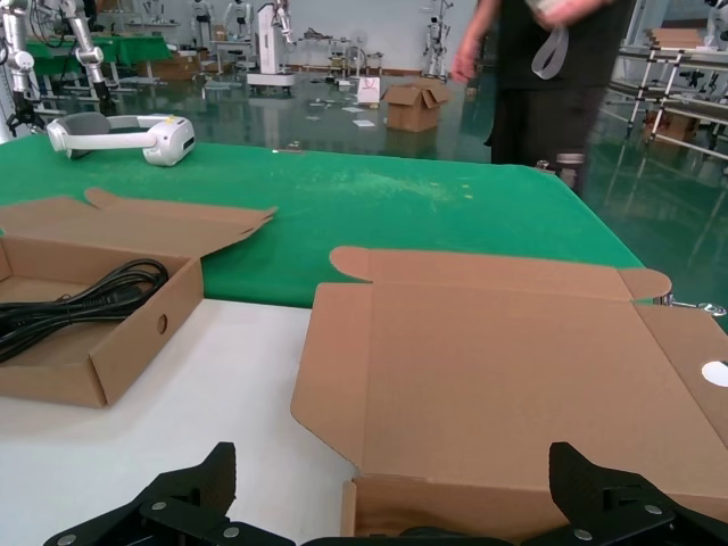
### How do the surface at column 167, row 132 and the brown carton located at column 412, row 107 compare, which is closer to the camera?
surface at column 167, row 132

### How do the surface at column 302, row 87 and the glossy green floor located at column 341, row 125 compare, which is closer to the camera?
glossy green floor located at column 341, row 125

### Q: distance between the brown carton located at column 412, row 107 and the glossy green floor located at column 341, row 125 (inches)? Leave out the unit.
28

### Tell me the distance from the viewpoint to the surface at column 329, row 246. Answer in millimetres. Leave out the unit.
593

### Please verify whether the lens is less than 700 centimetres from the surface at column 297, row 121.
Yes.

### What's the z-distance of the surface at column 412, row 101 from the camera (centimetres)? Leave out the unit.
337

